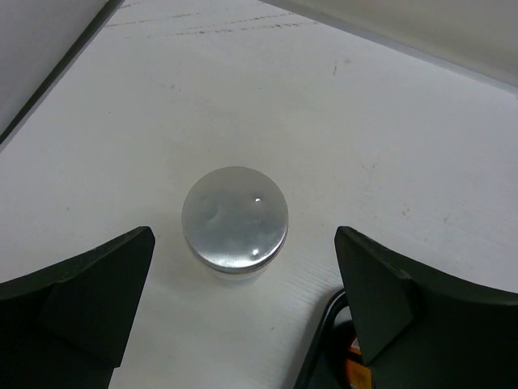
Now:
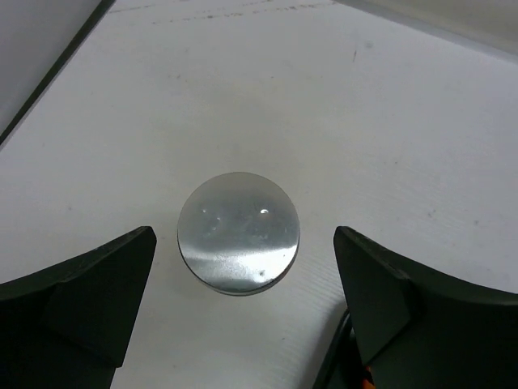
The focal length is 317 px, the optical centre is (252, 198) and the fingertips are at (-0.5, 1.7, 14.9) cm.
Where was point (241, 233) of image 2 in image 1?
[238, 220]
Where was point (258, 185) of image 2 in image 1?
[253, 178]
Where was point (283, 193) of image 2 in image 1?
[275, 185]
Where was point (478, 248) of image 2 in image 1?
[448, 243]
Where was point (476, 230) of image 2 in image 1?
[445, 227]
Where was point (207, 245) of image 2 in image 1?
[209, 231]
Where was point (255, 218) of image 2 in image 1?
[250, 207]
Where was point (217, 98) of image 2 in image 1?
[210, 107]
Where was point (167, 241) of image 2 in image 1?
[164, 239]
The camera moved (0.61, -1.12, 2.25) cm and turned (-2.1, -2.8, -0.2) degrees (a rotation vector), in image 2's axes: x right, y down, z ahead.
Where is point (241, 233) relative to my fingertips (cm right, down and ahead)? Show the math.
In image 1: (238, 220)
Lens distortion: small
Without the rotation = (238, 220) rotated by (2.1, 2.8, 0.2) degrees = (253, 208)
Shift in y = 208 - 233 = -25 px
Pixels from centre = 208 - 198 = 10 px
Depth = (focal length * move down - pixels from centre * move ahead) / shift = (317 * (-1.12) - 10 * 2.25) / (-25) = (-355.04 - 22.5) / (-25) = -377.54 / (-25) = 15.1 cm
Right of the camera = (x - centre x) * depth / focal length = (241 - 252) * 15.1 / 317 = -0.5 cm
Down from the camera = (y - centre y) * depth / focal length = (233 - 198) * 15.1 / 317 = 1.7 cm
From the fingertips = (right, down, depth) - fingertips = (-0.5, 1.7, 15.1) - (-0.5, 1.7, 14.9) = (0.0, 0.0, 0.2) cm
Would closing now pinch that exact spot? yes
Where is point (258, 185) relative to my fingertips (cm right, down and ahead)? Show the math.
In image 1: (253, 178)
Lens distortion: small
Without the rotation = (253, 178) rotated by (2.1, 2.8, 0.2) degrees = (269, 166)
Shift in y = 166 - 185 = -19 px
Pixels from centre = 166 - 198 = -32 px
Depth = (focal length * move down - pixels from centre * move ahead) / shift = (317 * (-1.12) - (-32) * 2.25) / (-19) = (-355.04 - (-72)) / (-19) = -283.04 / (-19) = 14.9 cm
Right of the camera = (x - centre x) * depth / focal length = (258 - 252) * 14.9 / 317 = 0.3 cm
Down from the camera = (y - centre y) * depth / focal length = (185 - 198) * 14.9 / 317 = -0.6 cm
From the fingertips = (right, down, depth) - fingertips = (0.3, -0.6, 14.9) - (-0.5, 1.7, 14.9) = (0.8, -2.3, 0.0) cm
Would closing now pinch that exact spot? no
